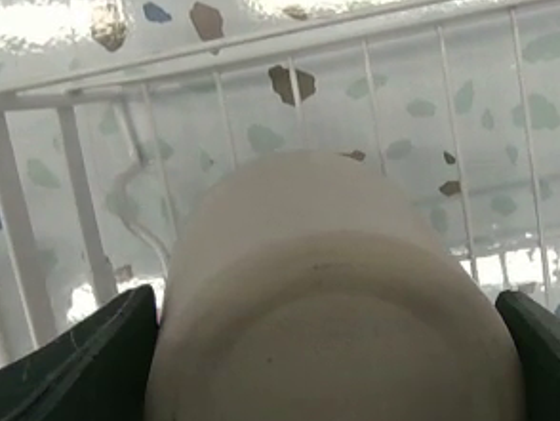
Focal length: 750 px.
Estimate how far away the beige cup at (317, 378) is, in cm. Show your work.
Physical size ≈ 5.7 cm
Edge pixels: (156, 349), (520, 415)
Size in pixels = √((520 - 156)² + (415 - 349)²) = 370 px
Depth = focal length · physical size / size in pixels = 750 · 5.7 / 370 = 11.6 cm
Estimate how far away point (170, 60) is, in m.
0.303
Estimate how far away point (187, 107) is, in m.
0.307
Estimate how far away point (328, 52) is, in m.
0.302
